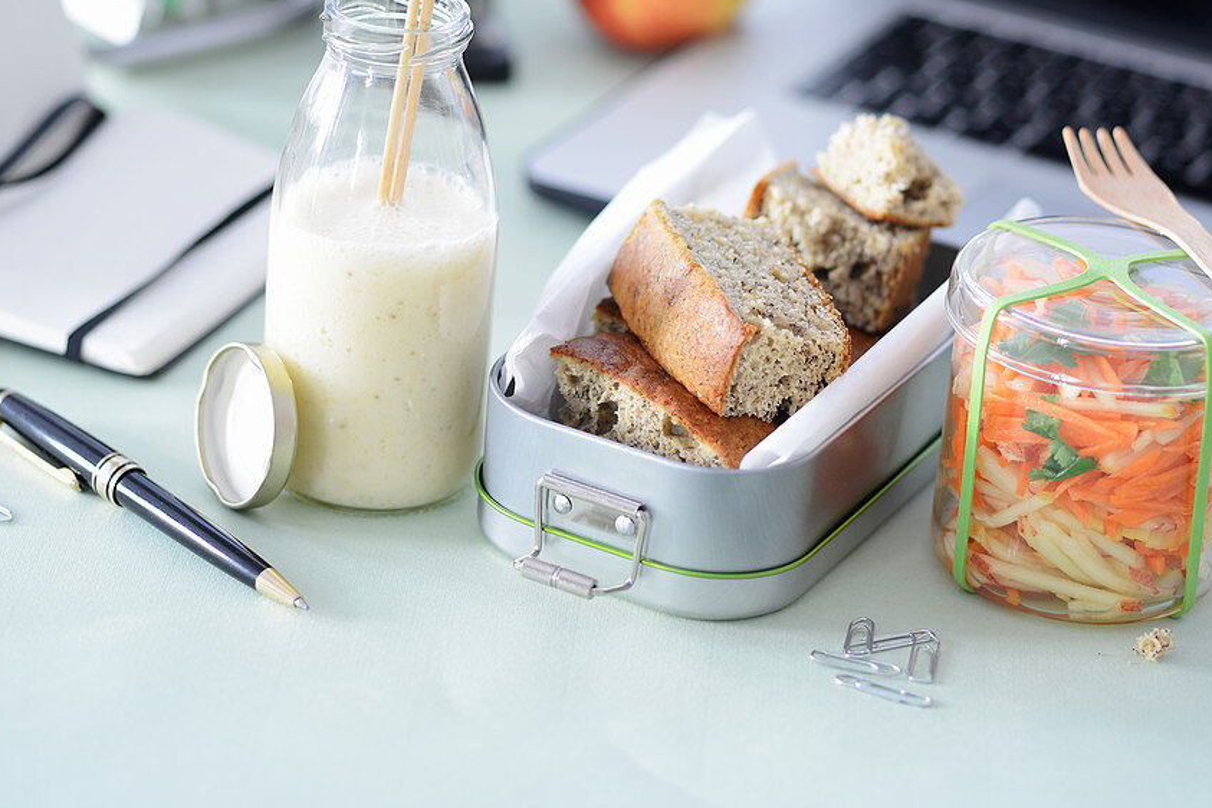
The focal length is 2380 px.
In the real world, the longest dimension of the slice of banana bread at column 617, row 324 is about 93 millimetres.
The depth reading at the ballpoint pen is 751 millimetres.
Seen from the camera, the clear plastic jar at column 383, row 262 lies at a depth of 730 millimetres.
